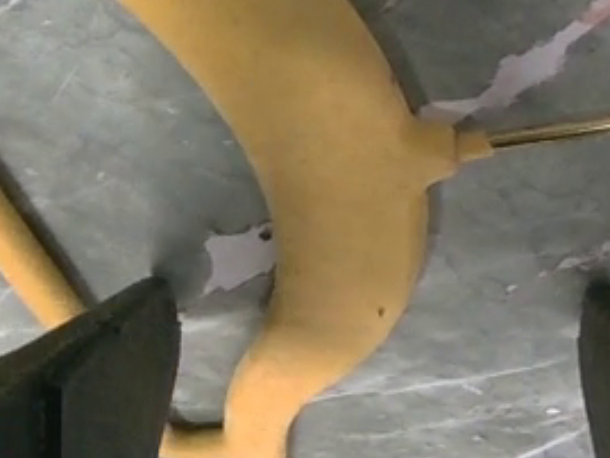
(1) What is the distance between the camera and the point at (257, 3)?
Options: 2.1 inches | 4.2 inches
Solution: 4.2 inches
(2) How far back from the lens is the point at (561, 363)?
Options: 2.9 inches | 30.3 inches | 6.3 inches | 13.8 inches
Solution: 6.3 inches
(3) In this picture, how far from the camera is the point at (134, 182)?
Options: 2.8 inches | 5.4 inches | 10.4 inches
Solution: 5.4 inches
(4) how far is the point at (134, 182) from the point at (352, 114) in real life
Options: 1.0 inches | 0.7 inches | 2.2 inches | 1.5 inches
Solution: 1.5 inches
